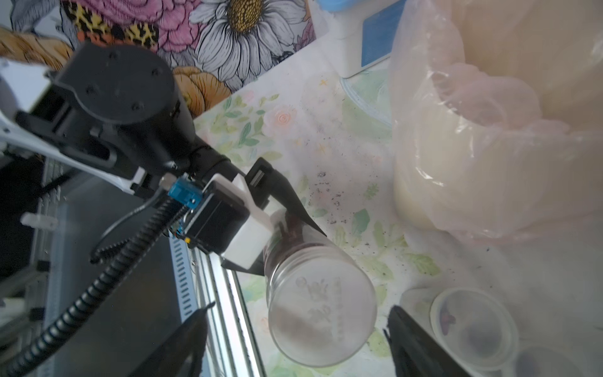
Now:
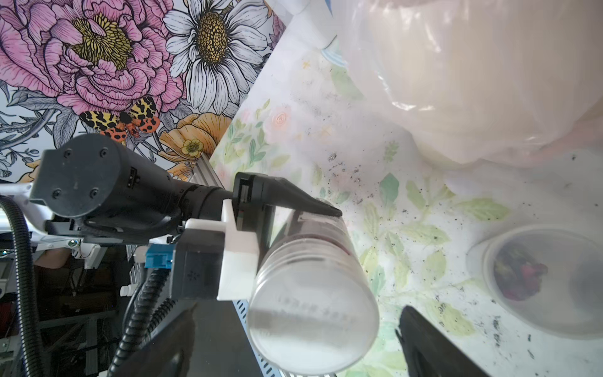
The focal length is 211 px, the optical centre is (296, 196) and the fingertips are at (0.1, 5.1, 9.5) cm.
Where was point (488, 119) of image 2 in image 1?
[472, 209]
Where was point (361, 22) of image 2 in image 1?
[426, 106]
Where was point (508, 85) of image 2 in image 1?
[495, 195]
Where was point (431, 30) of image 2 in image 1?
[473, 142]
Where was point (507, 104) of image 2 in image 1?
[487, 205]
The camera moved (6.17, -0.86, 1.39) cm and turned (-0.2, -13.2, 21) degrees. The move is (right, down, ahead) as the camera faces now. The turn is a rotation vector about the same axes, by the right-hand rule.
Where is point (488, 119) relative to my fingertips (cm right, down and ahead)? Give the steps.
Match in image 1: (472, 209)
Lens distortion: small
Without the rotation = (472, 209) rotated by (0.2, 13.2, -21) degrees = (565, 120)
Disparity in x = 565 - 488 = 77 px
Pixels from centre = 565 - 296 = 269 px
Depth = (focal length × move right - pixels from centre × move ahead) / disparity = (211 × 6.17 - 269 × 1.39) / 77 = (1301.87 - 373.91) / 77 = 927.96 / 77 = 12.1 cm
Right of the camera ≈ 11.1 cm
Down from the camera ≈ -4.1 cm
Offset = (right, down, depth) - fingertips = (11.1, -4.1, 12.1) - (0.1, 5.1, 9.5) = (11.0, -9.2, 2.6) cm
Would closing now pinch that exact spot? no
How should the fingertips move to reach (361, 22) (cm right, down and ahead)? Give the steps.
Match in image 1: (426, 106)
Lens distortion: small
Without the rotation = (426, 106) rotated by (0.2, 13.2, -21) degrees = (452, 32)
Disparity in x = 452 - 361 = 91 px
Pixels from centre = 452 - 296 = 156 px
Depth = (focal length × move right - pixels from centre × move ahead) / disparity = (211 × 6.17 - 156 × 1.39) / 91 = (1301.87 - 216.84) / 91 = 1085.03 / 91 = 11.9 cm
Right of the camera ≈ 3.7 cm
Down from the camera ≈ -9.2 cm
Offset = (right, down, depth) - fingertips = (3.7, -9.2, 11.9) - (0.1, 5.1, 9.5) = (3.6, -14.3, 2.4) cm
Would closing now pinch that exact spot? no
